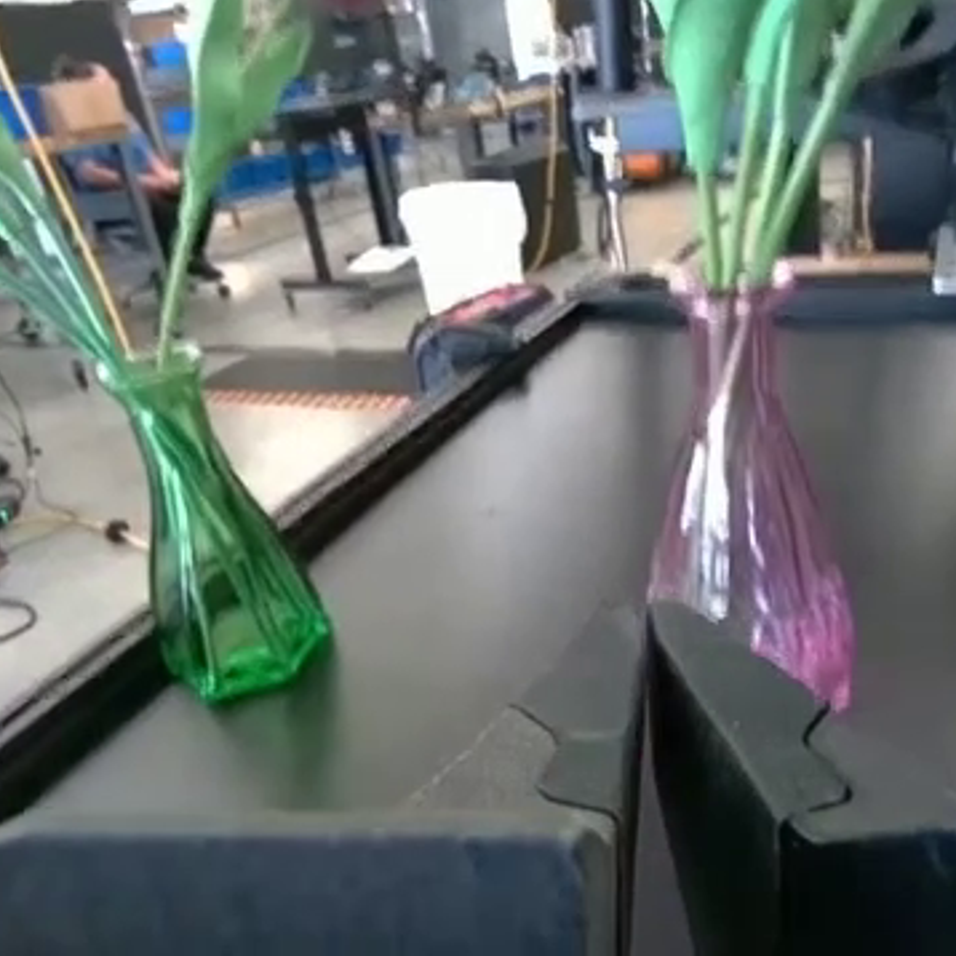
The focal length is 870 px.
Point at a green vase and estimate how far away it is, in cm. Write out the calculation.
Pixel: (241, 618)
Edge pixels: (118, 373), (270, 688)
Span in pixels = √((270 - 118)² + (688 - 373)²) = 350 px
True span ≈ 13.2 cm
Depth = focal length × true span / span in pixels = 870 × 13.2 / 350 = 32.8 cm
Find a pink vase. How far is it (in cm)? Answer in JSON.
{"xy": [746, 564], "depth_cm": 24.9}
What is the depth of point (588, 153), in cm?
112.0
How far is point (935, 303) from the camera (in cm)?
62.0
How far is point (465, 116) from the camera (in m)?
4.567
